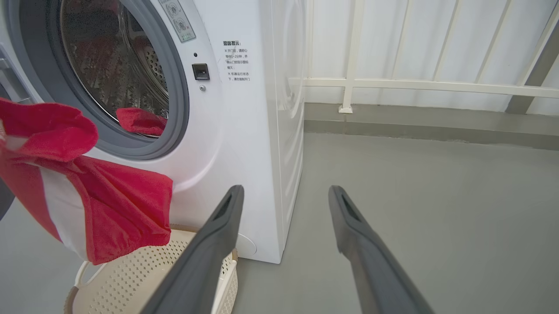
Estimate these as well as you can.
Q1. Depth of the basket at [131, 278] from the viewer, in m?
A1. about 0.50 meters

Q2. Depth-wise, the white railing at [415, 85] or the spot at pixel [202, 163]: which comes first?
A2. the spot at pixel [202, 163]

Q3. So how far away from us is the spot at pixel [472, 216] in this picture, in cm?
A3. about 64 centimeters

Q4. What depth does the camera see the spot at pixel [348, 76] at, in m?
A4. about 1.10 meters

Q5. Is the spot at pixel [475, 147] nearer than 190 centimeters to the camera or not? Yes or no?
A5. yes

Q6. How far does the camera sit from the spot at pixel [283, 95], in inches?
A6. about 15 inches

